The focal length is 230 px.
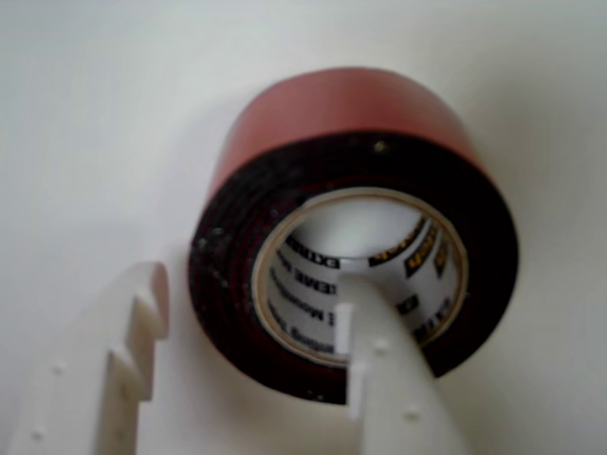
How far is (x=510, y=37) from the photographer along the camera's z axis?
108 millimetres

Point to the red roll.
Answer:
[351,123]
